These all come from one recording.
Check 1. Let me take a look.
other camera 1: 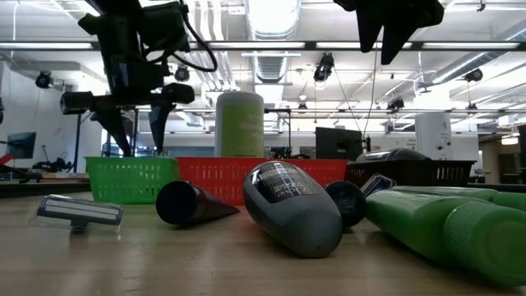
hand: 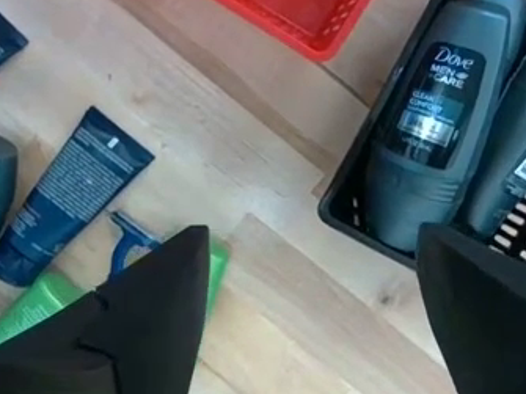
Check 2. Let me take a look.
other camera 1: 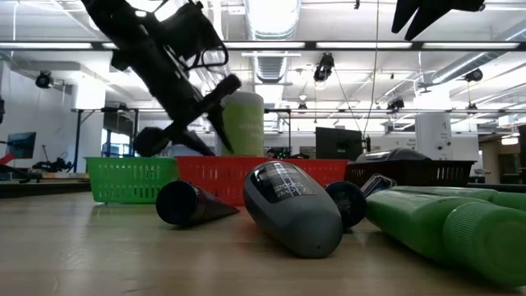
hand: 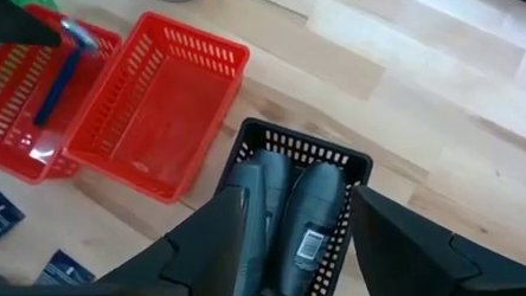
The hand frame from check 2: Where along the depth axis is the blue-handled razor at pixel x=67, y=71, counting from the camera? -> 405 mm.
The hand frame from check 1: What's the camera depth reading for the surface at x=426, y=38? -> 217 mm.
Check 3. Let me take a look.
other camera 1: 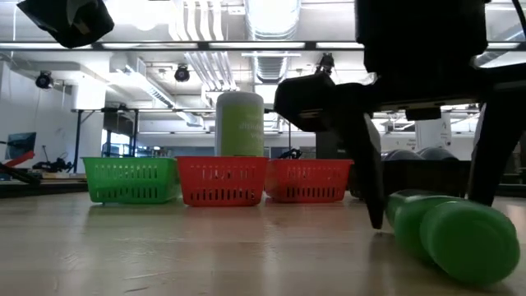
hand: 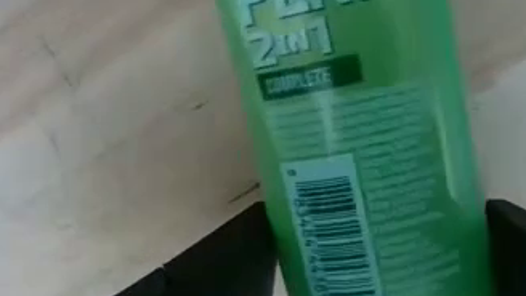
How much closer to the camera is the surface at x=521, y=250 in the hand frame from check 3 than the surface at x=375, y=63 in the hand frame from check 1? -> 189 mm.
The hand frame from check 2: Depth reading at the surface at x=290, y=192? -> 329 mm.
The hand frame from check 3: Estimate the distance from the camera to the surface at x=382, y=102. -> 73 mm.
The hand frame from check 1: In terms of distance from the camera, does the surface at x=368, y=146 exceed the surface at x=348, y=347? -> Nope.
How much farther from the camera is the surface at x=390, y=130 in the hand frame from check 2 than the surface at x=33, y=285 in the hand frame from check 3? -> 255 mm.
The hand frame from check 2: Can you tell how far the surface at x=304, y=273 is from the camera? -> 312 mm.
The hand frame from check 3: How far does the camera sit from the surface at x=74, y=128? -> 107 mm.
